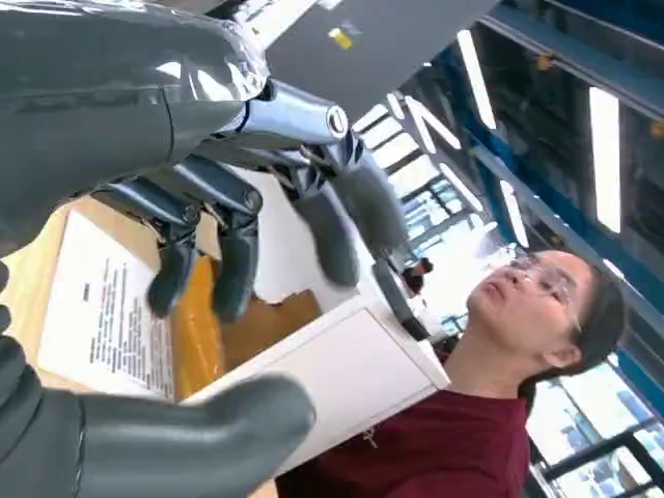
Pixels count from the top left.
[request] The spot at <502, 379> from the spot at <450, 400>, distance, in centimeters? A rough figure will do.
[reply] Straight-line distance, the spot at <502, 379> to the spot at <450, 400>: 9 centimeters.
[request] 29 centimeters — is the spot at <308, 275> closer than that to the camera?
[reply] no
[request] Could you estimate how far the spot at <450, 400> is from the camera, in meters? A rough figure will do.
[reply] The spot at <450, 400> lies at roughly 0.61 meters from the camera.
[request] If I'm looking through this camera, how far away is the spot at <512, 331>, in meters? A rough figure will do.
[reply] The range from the camera to the spot at <512, 331> is 0.63 meters.
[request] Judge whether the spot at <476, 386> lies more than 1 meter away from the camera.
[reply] no
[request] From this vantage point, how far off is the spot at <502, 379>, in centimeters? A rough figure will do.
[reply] The spot at <502, 379> appears at a camera distance of 64 centimeters.
